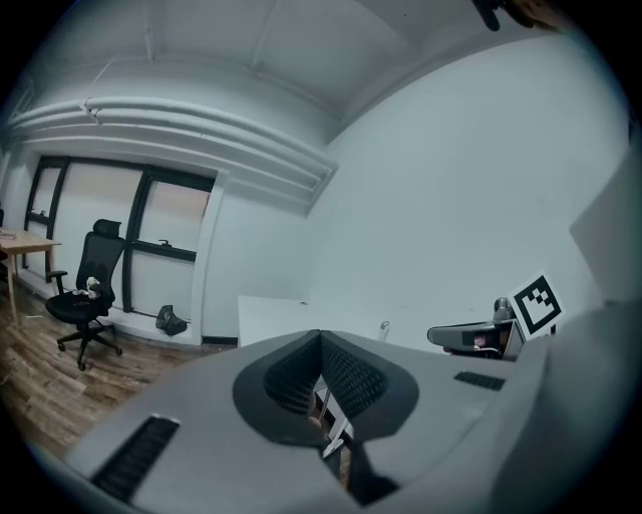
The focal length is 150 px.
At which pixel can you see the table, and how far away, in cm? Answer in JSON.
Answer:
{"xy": [270, 313], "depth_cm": 88.0}

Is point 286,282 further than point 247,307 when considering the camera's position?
Yes

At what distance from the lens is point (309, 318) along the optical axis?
0.938m

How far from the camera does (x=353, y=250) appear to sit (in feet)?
3.238

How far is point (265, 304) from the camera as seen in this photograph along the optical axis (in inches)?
40.06

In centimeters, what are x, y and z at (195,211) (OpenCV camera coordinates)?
(-143.1, -51.3, 142.5)

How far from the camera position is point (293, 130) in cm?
149.9

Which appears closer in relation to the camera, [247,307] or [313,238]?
[247,307]

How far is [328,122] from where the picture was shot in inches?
67.55

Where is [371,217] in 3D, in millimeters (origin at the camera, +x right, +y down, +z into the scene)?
(320, -240, 901)

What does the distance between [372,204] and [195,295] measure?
5.798 ft

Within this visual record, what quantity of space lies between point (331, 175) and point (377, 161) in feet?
2.063

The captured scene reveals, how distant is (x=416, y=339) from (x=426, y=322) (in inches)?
3.41

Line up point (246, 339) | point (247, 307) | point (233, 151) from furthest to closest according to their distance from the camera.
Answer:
point (233, 151) > point (247, 307) > point (246, 339)

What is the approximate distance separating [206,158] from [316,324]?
1840 millimetres

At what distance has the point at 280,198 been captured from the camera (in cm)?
162.3

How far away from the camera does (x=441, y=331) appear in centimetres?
16.6

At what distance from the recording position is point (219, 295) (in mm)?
1389
